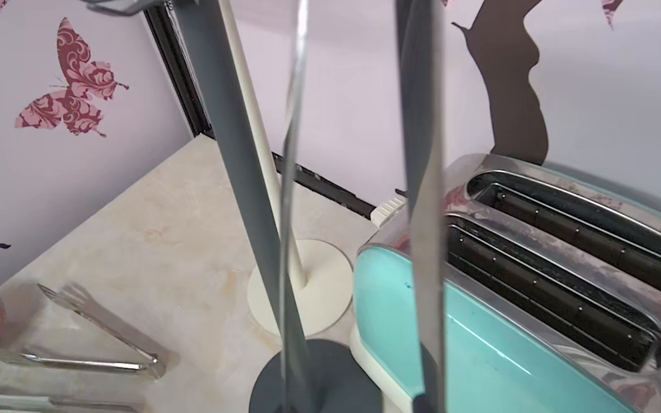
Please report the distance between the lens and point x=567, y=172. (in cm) Approx. 43.7 cm.
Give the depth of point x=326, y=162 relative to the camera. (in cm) Approx. 66.8 cm.
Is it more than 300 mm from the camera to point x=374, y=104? Yes.
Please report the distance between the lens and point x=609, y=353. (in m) Approx. 0.260 m.
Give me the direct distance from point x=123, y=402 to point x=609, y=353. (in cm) Approx. 46.9 cm.
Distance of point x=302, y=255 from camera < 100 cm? Yes.
